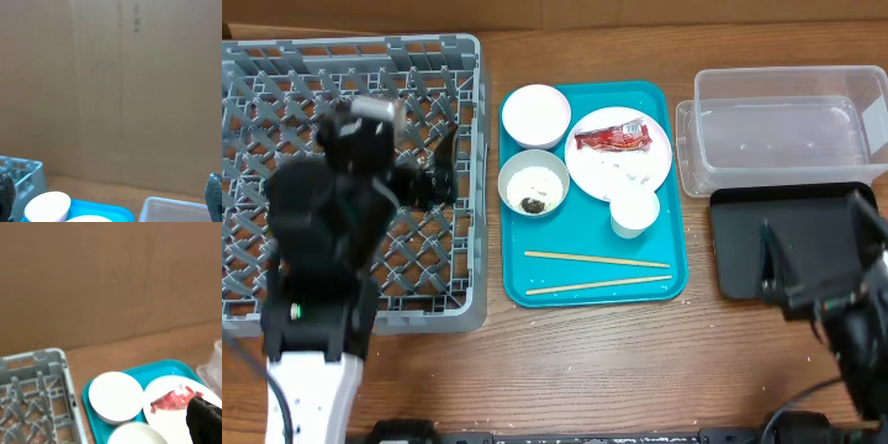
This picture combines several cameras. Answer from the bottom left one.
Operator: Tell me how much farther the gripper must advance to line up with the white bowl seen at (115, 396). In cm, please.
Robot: 26.6 cm
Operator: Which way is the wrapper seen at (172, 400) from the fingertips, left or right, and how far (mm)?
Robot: right: 190 mm
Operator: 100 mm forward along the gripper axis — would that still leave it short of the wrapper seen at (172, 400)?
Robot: yes
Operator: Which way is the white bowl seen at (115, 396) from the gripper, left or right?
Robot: right
